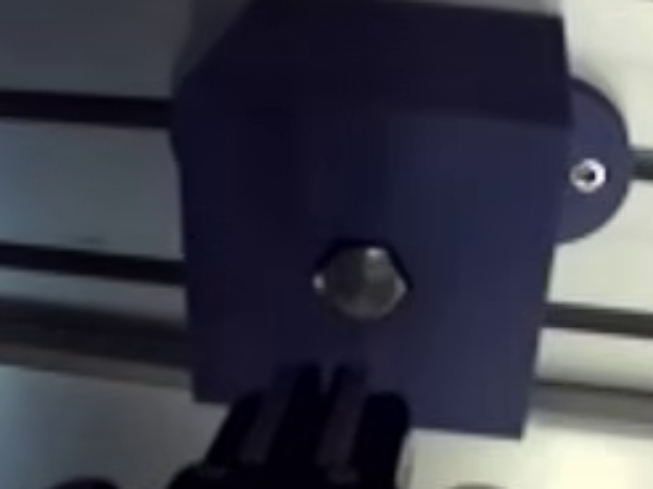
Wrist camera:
Query: How far away does the spot at pixel [403, 387] sit from the point where this was shot? I need it in mm. No need to be exact. Number only.
Result: 211
Query: Any idea how far the spot at pixel [326, 167] is from the spot at pixel [493, 395]? I need it in mm. No need to be exact. Number only.
Result: 60
Query: When you look at this picture and think about how far things are from the camera, which would you say is nearer, the spot at pixel [614, 144] or the spot at pixel [326, 167]?
Result: spot at pixel [326, 167]
Query: For this image, is the spot at pixel [493, 395] less than 400 millimetres away from the camera? (yes/no)
Result: yes
Query: For the log: distance between the spot at pixel [614, 144] and the spot at pixel [75, 9]? I need it in mm. No need to be exact. Number only.
Result: 144
